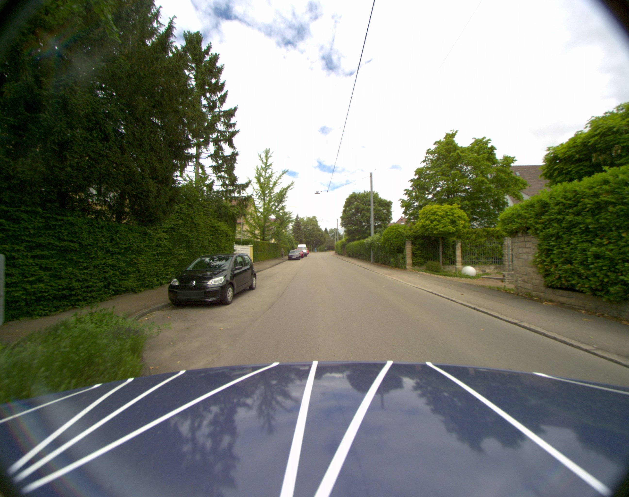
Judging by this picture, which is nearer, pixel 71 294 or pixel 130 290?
pixel 71 294

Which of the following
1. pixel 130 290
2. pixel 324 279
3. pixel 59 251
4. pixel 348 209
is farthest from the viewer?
pixel 348 209

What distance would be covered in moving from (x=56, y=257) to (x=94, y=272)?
0.96 metres

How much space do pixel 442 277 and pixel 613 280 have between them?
27.0 ft

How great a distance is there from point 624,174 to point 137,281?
12498mm

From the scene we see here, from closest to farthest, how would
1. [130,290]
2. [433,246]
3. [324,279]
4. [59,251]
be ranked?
[59,251]
[130,290]
[324,279]
[433,246]

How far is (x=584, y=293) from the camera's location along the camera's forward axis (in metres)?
4.81

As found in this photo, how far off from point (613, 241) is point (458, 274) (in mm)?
9528

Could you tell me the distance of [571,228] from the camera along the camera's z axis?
4.97m

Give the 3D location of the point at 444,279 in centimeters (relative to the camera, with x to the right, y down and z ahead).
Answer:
(644, 141, 1102)

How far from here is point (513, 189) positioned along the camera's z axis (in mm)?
16039

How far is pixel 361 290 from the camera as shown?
8426 millimetres

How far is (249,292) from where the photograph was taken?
8513 mm

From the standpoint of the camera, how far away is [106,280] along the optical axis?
20.1 feet

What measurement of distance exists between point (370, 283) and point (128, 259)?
9.22 meters

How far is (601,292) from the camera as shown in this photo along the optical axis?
15.0 ft

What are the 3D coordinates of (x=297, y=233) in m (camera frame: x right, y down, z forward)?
(-6.34, -6.06, 76.93)

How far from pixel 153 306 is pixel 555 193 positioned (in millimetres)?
11020

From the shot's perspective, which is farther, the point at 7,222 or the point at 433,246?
the point at 433,246

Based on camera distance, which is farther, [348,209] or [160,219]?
[348,209]

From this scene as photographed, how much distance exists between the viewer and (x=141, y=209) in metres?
6.75

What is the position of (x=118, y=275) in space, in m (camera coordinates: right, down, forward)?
(-5.95, 0.73, 6.65)

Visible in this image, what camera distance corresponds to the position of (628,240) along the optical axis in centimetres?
411
